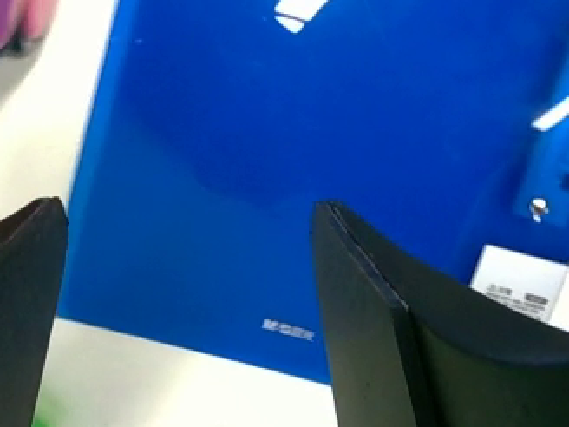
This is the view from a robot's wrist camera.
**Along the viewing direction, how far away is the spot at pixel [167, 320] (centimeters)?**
33.3 centimeters

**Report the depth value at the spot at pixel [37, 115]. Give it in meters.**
0.297 meters

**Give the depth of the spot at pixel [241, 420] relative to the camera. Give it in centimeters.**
35.7 centimeters

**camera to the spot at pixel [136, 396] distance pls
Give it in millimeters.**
346 millimeters

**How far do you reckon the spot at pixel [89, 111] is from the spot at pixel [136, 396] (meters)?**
0.146 meters

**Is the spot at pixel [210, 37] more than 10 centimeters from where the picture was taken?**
Yep

